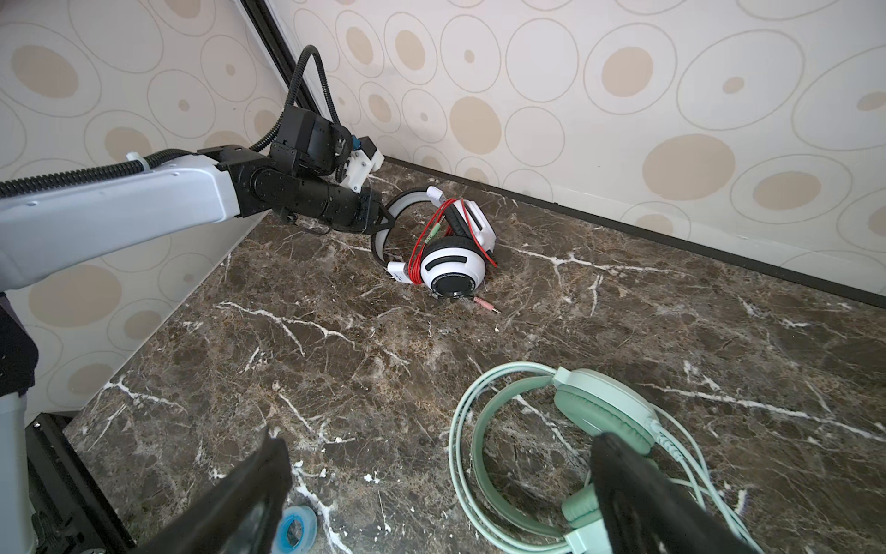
Operator: Which of the white-and-black headphones near (452, 268) or the loose-corded mint-green headphones near (599, 417) does not have the other one to its left, from the camera's view?
Robot: the white-and-black headphones
Operator: Seen from the camera, does reaching the loose-corded mint-green headphones near (599, 417) from its right put the hand between the white-and-black headphones near (452, 268) and the loose-corded mint-green headphones near (599, 417)?
Robot: no
